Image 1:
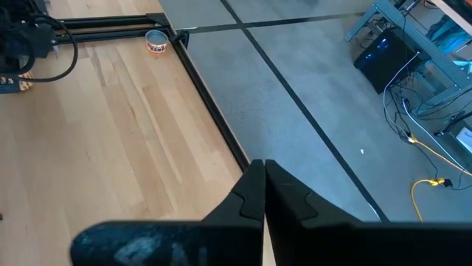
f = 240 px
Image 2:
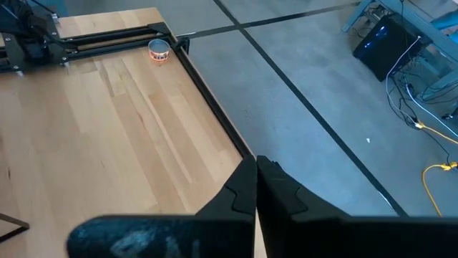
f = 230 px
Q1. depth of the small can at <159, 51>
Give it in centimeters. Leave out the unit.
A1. 72.4

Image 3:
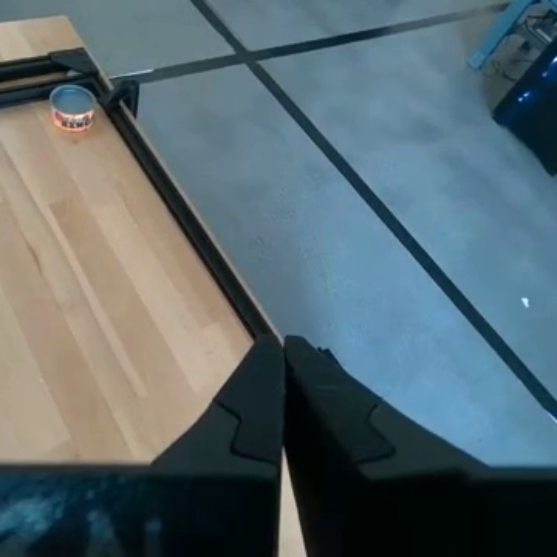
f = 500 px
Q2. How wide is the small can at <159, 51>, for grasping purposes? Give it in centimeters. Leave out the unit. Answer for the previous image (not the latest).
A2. 6.5

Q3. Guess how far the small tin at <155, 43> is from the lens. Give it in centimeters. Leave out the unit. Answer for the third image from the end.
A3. 71.3

